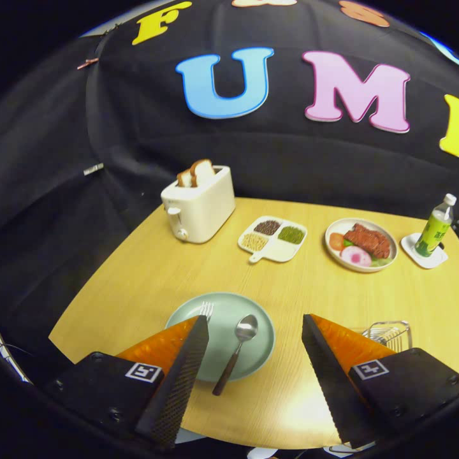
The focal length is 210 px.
Input: Please compare the pale green plate and the small white coaster and say which is nearer to the camera.
1. the pale green plate 2. the small white coaster
Output: 1
Input: I'm curious how wide the white tray is.
1. 0.347 metres 2. 0.680 metres 3. 0.177 metres 4. 1.333 metres
Output: 3
Input: How far are the round wooden table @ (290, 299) and the bottle @ (435, 226) from each other?
1. 0.747 metres 2. 0.413 metres 3. 0.228 metres 4. 0.126 metres
Output: 2
Input: Please identify which of the spoon and the white tray is nearest the camera.
1. the white tray 2. the spoon
Output: 2
Input: Compare the depth of the fork and the toaster; which is closer to the camera?
1. the fork 2. the toaster
Output: 1
